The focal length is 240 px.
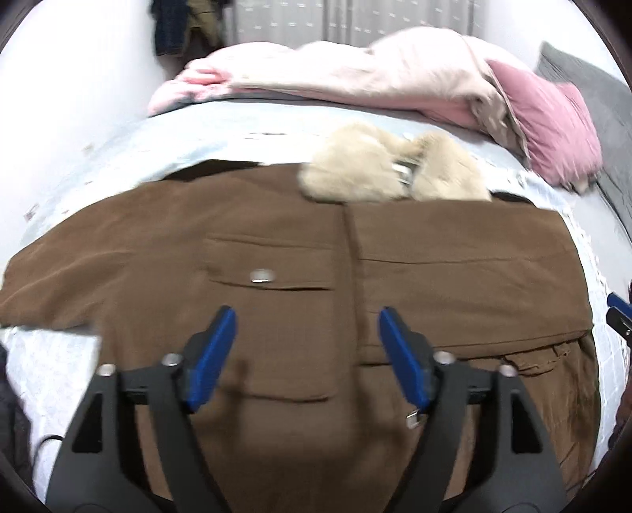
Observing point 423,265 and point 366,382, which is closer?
point 366,382

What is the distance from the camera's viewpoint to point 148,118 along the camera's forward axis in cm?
54.3

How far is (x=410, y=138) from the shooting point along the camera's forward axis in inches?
15.98

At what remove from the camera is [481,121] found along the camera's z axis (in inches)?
17.17

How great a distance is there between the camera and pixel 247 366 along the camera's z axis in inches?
5.90

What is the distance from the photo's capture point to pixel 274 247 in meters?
0.224

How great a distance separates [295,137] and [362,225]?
244 mm

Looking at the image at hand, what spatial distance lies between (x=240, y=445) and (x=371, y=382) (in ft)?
0.311

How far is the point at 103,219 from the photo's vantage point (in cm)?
22.7

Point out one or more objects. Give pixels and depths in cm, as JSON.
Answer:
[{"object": "metal snap", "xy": [260, 275], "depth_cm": 20.1}, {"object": "beige fur collar", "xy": [391, 169], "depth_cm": 26.0}]

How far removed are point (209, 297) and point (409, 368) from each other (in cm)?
16.0

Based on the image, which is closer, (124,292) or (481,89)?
(124,292)

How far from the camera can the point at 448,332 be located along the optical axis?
5.59 inches

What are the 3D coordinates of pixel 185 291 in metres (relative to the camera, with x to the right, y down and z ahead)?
(-0.104, 0.033, 0.189)

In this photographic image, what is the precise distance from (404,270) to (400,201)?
0.302 feet

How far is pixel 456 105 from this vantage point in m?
0.429

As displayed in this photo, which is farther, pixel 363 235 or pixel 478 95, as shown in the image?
pixel 478 95

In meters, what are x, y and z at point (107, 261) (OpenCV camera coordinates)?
(-0.218, 0.010, 0.200)
